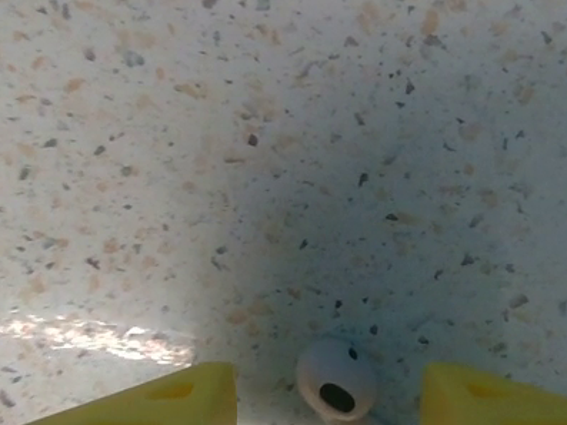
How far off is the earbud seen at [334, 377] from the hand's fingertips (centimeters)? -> I'd put it at 0.4 cm.
